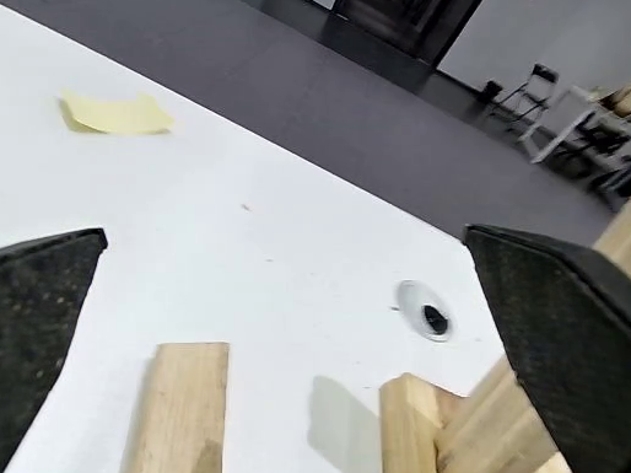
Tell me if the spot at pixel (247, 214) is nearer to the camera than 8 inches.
no
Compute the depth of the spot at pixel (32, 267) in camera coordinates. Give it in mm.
70 millimeters
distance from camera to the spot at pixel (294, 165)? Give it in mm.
402 millimeters
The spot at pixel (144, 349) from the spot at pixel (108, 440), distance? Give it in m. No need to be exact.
0.04 meters
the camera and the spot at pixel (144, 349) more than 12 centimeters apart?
yes
